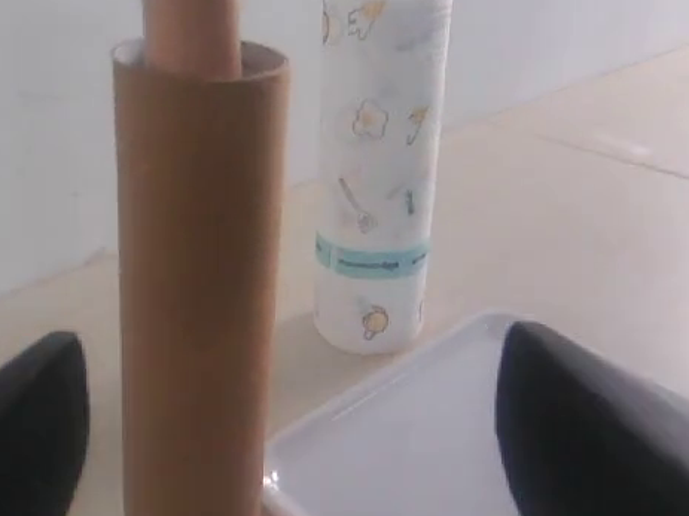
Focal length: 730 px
### Working up from the photo's lower edge, would the printed paper towel roll at <383, 26> be met later than the long brown hollow cardboard tube at <198, 142>?
yes

### Which way should the gripper move sideways to back away from the printed paper towel roll at <383, 26>, right or left, from the camera's view?
left

### If the right side of the image is trimmed away right up to the gripper, is the printed paper towel roll at <383, 26> removed?
yes

